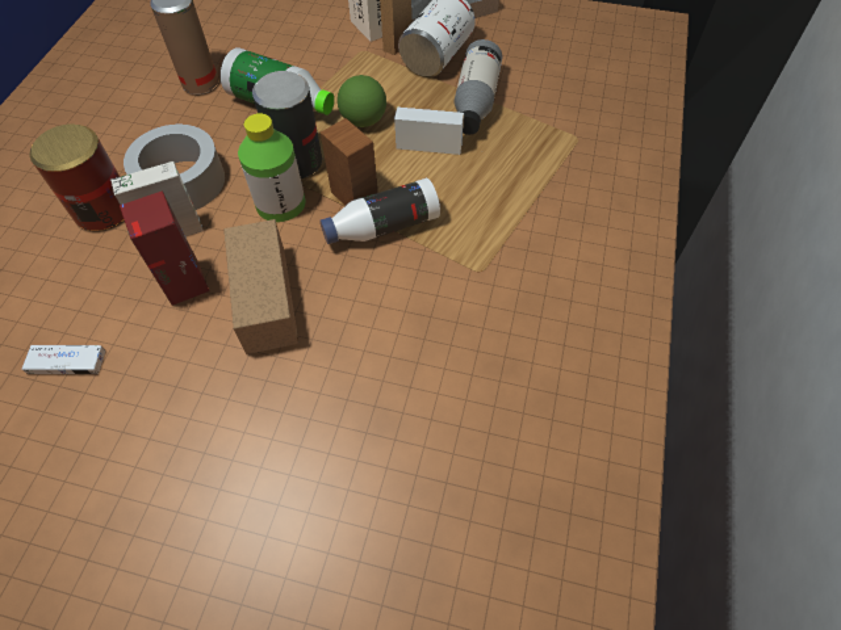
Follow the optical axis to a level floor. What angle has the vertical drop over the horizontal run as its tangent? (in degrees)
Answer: 58
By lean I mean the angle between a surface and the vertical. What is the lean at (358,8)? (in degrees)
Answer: 0
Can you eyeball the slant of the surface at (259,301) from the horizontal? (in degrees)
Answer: 0
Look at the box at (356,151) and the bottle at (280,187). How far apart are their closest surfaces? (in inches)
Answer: 1.3
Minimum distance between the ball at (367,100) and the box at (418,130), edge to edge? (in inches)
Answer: 1.0
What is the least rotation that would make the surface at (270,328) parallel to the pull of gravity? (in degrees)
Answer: 1
